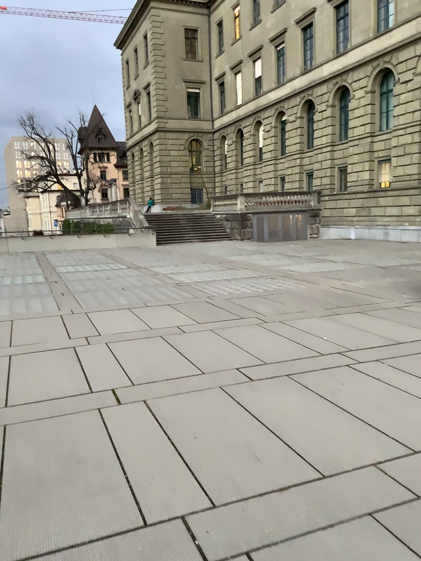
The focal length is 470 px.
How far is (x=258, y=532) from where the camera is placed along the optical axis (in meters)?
2.39

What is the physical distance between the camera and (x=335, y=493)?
107 inches

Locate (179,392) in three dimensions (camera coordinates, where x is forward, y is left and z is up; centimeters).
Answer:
(433, 28, -110)

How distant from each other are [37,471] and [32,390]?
153 cm

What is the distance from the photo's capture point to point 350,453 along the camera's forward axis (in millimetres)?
3178

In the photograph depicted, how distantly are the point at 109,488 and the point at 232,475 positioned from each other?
0.76 metres

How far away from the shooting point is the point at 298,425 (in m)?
3.62

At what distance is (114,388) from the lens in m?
4.47

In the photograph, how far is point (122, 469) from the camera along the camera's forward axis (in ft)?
9.97

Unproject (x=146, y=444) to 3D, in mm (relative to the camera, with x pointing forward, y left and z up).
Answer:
(3365, 453, -1234)

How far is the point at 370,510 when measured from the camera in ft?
8.40

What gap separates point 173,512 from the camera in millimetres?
2576

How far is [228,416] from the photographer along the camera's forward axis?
380 cm

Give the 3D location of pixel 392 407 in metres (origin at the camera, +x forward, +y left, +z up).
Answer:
(3.92, -1.54, -1.12)

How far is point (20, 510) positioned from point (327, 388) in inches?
110
